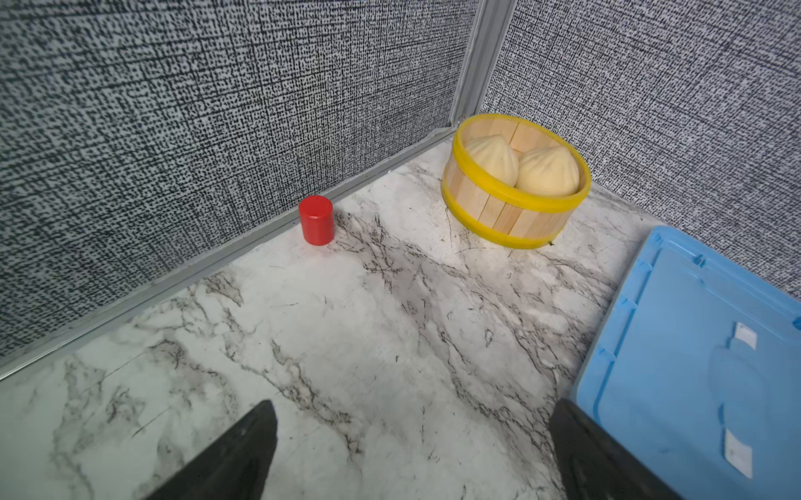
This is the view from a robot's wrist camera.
Prompt: Suppose someone mistakenly exchanged the positions of the blue lid and the red cup. Would the blue lid end up on the right or left of the red cup from this camera's view?
a: left b: right
Response: a

Prompt: If x increases rightward in the image, is the image x of the blue lid minus the image x of the red cup negative or positive?
a: positive b: negative
Response: a

